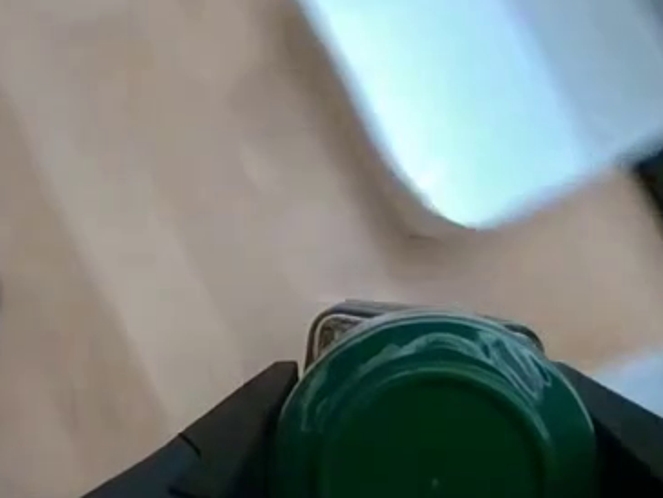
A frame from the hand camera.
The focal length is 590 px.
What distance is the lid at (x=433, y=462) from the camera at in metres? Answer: 0.070 m
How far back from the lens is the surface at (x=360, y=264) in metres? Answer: 0.324 m
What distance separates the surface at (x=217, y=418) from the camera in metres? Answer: 0.079 m
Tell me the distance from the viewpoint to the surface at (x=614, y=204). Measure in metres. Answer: 0.339 m
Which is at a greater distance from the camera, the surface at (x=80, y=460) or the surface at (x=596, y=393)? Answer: the surface at (x=80, y=460)
